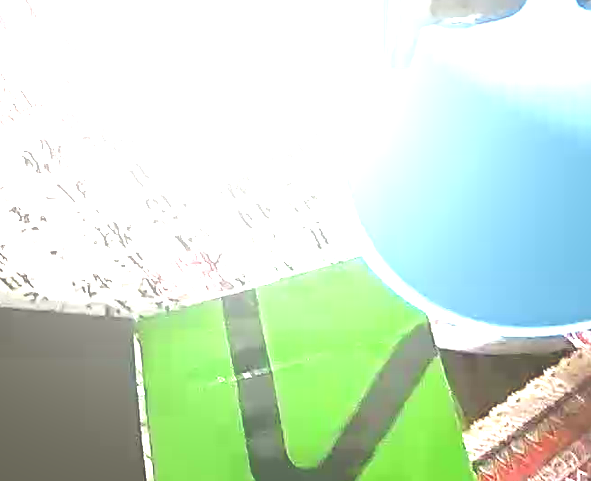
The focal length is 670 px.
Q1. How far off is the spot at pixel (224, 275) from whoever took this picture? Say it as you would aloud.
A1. thirty-eight centimetres

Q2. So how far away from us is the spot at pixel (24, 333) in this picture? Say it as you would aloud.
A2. thirty-eight centimetres

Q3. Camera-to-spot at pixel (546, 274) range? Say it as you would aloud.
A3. seventeen centimetres

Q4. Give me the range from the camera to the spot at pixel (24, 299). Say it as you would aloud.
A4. thirty-eight centimetres

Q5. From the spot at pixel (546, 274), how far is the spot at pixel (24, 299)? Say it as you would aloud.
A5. thirty-one centimetres

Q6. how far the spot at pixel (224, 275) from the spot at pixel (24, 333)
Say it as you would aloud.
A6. thirteen centimetres

